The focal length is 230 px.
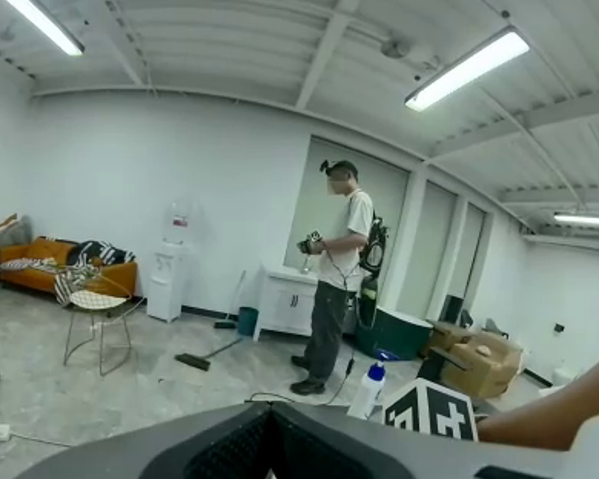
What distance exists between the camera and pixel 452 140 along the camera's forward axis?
9.240 feet

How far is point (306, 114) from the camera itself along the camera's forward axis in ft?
9.250

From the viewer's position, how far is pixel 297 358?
6.739 feet

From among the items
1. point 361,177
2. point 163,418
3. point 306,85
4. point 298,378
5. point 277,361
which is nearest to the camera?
point 163,418

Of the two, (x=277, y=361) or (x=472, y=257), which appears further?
(x=472, y=257)

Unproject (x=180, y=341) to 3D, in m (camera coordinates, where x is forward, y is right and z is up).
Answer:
(1.876, -1.136, -0.951)

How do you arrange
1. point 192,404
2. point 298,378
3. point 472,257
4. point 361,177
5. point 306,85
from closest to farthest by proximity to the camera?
1. point 192,404
2. point 298,378
3. point 306,85
4. point 361,177
5. point 472,257

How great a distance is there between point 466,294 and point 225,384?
14.115 feet

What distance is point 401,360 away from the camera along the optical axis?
2795 mm

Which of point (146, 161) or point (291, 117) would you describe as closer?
point (146, 161)

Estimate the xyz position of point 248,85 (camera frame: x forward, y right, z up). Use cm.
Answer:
(261.6, -56.0, 189.2)

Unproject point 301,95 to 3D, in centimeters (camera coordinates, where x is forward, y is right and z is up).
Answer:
(251.6, 5.7, 161.8)

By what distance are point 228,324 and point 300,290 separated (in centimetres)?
96.0

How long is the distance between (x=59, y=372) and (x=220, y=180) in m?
2.523

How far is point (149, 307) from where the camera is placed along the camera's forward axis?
7.231ft

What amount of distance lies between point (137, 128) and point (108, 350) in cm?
267.6

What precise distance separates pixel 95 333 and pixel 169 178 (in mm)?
1954

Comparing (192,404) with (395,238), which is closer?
(192,404)

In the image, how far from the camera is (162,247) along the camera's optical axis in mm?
2240

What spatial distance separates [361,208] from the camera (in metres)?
1.668

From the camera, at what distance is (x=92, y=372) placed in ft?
3.459

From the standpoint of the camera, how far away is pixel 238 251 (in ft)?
9.182

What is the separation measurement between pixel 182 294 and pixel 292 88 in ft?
9.143
